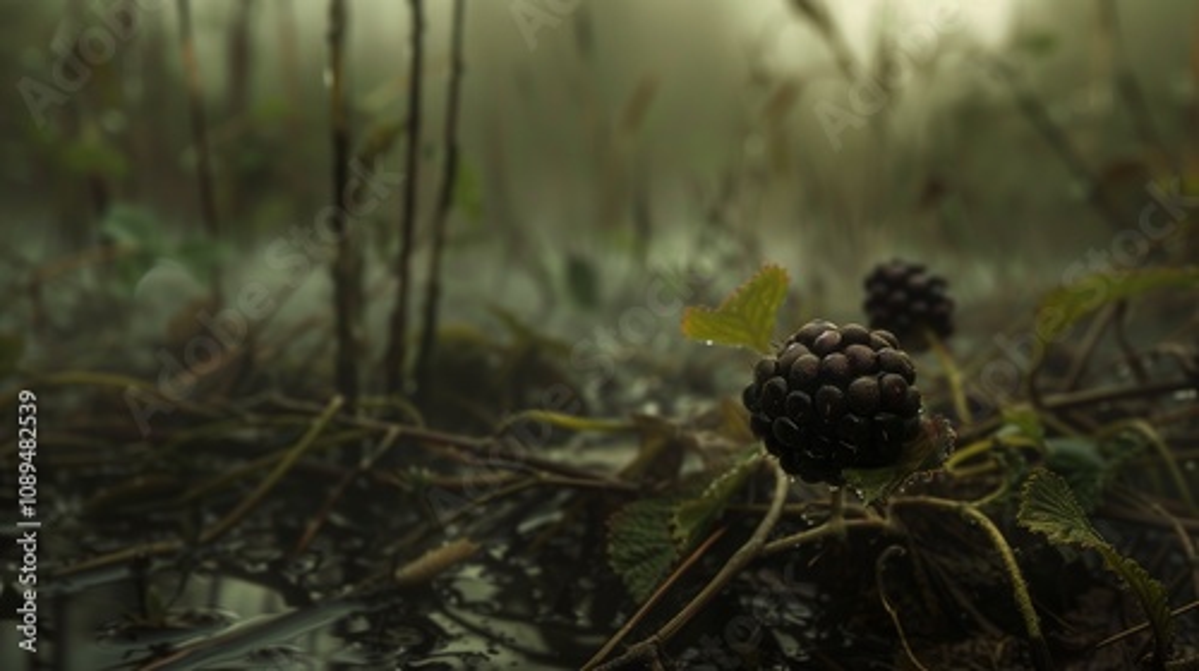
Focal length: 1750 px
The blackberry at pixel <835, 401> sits 9 in from the camera.
